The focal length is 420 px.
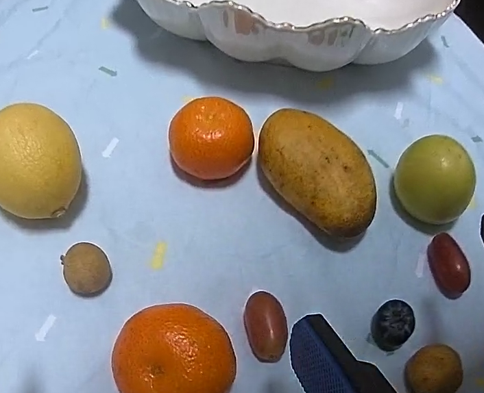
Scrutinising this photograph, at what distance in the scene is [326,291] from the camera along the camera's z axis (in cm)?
19.7

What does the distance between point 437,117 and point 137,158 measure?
207mm

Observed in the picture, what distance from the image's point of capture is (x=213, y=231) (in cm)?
20.9

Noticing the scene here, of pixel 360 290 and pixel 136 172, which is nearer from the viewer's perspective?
pixel 360 290

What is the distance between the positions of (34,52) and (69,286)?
0.649 feet

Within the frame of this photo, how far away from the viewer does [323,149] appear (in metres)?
0.205

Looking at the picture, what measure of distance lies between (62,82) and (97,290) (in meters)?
0.155

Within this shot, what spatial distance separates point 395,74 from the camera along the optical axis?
0.968 feet

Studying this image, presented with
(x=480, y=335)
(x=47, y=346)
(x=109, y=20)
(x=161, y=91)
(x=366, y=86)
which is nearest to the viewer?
(x=47, y=346)

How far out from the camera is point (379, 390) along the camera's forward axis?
81mm

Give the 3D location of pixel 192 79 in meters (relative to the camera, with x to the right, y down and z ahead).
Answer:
(-0.031, -0.078, 0.272)

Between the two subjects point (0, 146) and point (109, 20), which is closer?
point (0, 146)

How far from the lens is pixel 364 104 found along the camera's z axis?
0.895 ft

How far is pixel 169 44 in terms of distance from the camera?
292mm

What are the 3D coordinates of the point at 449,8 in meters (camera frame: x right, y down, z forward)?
(0.153, -0.125, 0.248)

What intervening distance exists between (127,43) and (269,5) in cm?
12.3

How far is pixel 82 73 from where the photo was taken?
0.267 meters

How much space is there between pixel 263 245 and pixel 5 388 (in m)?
0.139

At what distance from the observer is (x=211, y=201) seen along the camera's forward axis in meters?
0.219

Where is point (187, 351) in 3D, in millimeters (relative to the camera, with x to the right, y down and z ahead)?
(-17, 54, 140)

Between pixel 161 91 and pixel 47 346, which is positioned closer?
pixel 47 346

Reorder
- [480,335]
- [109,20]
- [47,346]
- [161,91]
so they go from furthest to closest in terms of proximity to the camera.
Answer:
[109,20] > [161,91] > [480,335] > [47,346]

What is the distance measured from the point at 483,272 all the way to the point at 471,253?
0.043 feet
